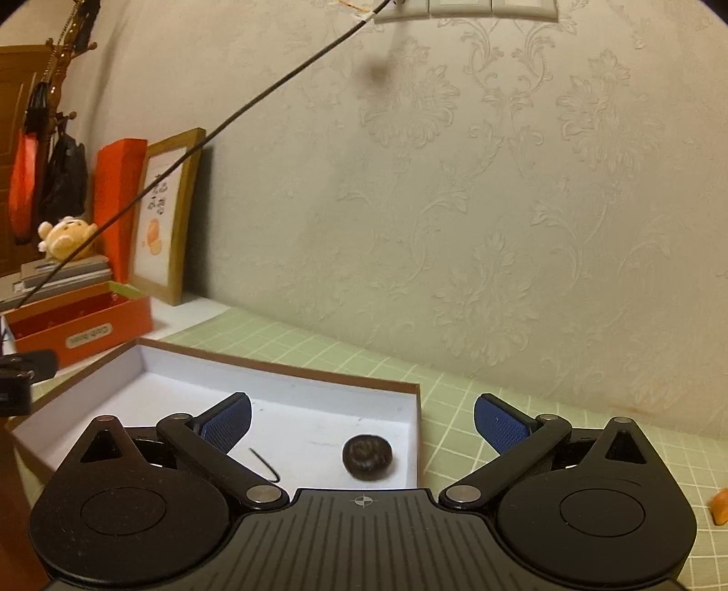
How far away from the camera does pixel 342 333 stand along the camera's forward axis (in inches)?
20.53

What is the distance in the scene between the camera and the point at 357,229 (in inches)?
18.37

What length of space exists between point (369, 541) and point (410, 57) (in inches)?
19.69

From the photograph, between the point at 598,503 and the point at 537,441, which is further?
the point at 537,441

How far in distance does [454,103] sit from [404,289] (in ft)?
0.845

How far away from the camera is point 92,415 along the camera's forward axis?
257 mm

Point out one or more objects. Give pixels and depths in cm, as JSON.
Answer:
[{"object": "dark round fruit", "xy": [367, 456], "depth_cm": 24.2}]

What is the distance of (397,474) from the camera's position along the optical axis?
25.2 centimetres

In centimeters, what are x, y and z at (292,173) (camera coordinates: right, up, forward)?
(-11.3, 22.0, 49.5)

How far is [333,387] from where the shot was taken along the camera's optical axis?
320 mm

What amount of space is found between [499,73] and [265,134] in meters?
0.382

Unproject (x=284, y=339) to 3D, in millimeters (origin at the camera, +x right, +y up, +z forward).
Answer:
(-114, -36, 471)

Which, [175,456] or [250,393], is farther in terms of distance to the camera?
[250,393]

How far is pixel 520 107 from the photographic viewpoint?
1.055 ft

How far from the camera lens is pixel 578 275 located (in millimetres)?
342

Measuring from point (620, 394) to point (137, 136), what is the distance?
121.1 centimetres

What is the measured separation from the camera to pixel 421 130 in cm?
38.8

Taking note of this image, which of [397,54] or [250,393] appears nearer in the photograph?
[250,393]
